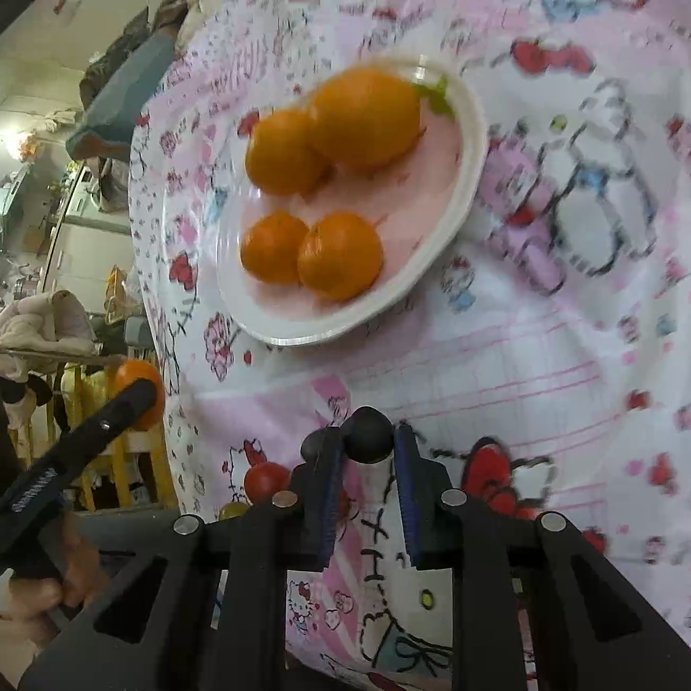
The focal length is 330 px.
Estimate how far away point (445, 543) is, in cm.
6.6
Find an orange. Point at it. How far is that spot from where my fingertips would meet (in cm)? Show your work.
Where the fingertips would meet: pixel (372, 444), depth ~ 12.9 cm
Orange: pixel (339, 262), depth ~ 13.9 cm
Forward = object depth - fingertip depth = 13.9 - 12.9 = 1.0 cm
Right of the fingertips ~ -1.4 cm
Down from the fingertips ~ -7.7 cm
Distance = sqrt(forward**2 + right**2 + down**2) = sqrt(1.0**2 + (-1.4)**2 + (-7.7)**2) = 7.9 cm
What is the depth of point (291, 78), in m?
0.21
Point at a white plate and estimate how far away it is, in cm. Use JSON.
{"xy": [274, 325], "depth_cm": 17.3}
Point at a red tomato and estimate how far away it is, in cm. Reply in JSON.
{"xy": [265, 478], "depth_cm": 17.4}
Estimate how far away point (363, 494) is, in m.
0.16
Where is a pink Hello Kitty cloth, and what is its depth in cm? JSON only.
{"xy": [601, 356], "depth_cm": 9.6}
